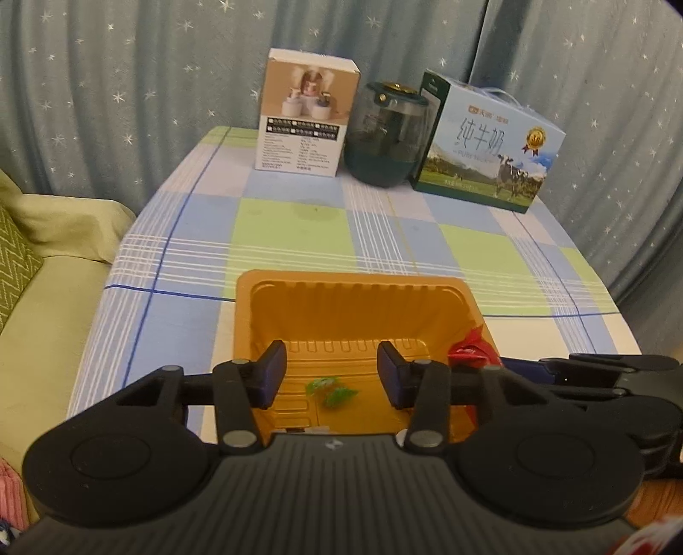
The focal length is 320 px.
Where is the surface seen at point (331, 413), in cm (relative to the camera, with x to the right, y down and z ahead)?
(-0.2, 11.9, 24.9)

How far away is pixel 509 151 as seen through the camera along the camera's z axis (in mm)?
485

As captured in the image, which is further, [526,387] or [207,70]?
[207,70]

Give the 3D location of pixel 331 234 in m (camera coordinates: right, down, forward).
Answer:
(-0.002, -0.046, 0.408)

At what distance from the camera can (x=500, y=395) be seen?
0.07m

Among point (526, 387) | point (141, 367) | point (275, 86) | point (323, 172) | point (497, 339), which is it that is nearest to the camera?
point (526, 387)

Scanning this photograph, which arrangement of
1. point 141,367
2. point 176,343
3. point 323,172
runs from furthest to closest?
point 323,172
point 176,343
point 141,367

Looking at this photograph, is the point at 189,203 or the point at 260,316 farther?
the point at 189,203

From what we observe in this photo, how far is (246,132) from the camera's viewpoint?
23.17 inches

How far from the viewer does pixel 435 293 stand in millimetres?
293

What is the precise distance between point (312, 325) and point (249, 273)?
0.07m

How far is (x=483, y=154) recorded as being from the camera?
0.49m

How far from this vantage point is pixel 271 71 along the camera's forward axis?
378mm

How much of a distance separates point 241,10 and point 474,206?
604 millimetres

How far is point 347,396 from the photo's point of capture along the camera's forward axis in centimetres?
25.4

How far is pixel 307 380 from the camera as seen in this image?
26.5 centimetres

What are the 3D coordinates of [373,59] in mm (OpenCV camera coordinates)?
(90, -474, 602)

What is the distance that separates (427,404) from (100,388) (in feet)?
0.90

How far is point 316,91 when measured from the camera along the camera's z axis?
0.41m

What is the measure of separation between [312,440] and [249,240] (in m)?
0.33

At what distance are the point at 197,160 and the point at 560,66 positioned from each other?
2.773ft

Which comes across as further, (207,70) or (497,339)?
(207,70)

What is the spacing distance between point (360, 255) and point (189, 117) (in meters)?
0.55
